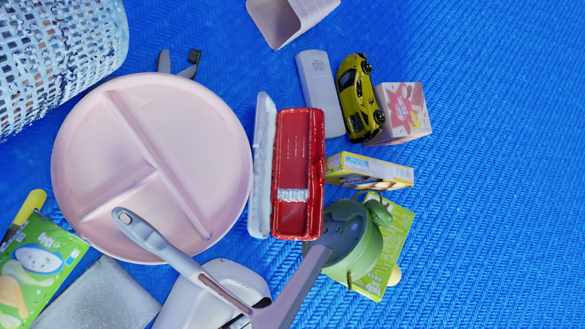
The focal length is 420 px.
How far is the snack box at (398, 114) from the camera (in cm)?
72.6
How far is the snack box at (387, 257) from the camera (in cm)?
66.4
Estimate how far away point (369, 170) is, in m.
0.646
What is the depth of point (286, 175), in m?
0.538
